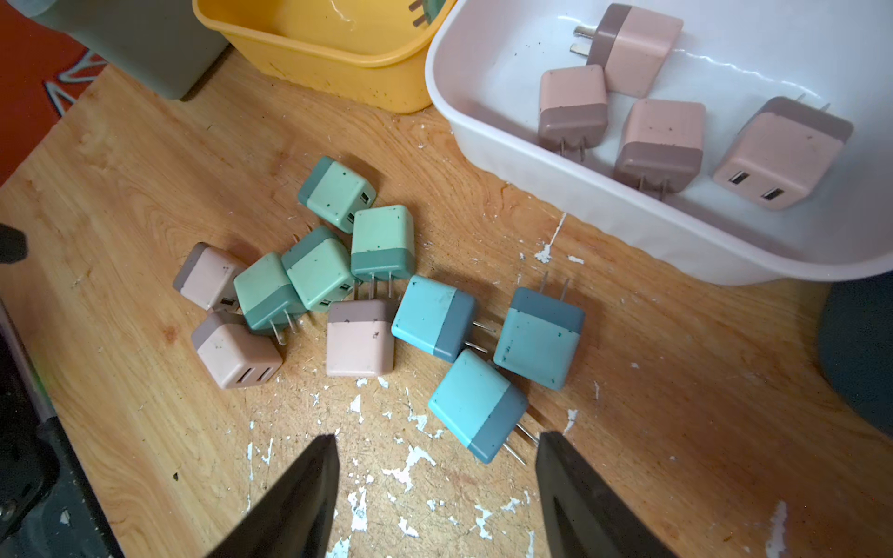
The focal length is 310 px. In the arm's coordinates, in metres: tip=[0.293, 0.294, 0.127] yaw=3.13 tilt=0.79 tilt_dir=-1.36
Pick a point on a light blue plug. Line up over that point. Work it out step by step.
Light blue plug: at (475, 403)
Spot straight below the gripper: (471, 417)
Error right in the image ≈ 0.002 m
Error up in the image ≈ 0.007 m
Image right, in the arm's axes = (cos(yaw), sin(yaw)) = (cos(3.13), sin(3.13)) = (-1.000, 0.012)
Image up, in the arm's axes = (-sin(yaw), cos(yaw)) = (-0.012, -1.000)
Move = error right · image right + error up · image up = 0.002 · (-1.000, 0.012) + 0.007 · (-0.012, -1.000) = (-0.002, -0.007) m
Target = tip + move = (0.293, 0.294) + (-0.002, -0.007) = (0.291, 0.287) m
Distance to move = √((-0.002)² + (-0.007)²) = 0.007 m
Lined up to begin with (within 0.02 m)? 0.007 < 0.02, so yes
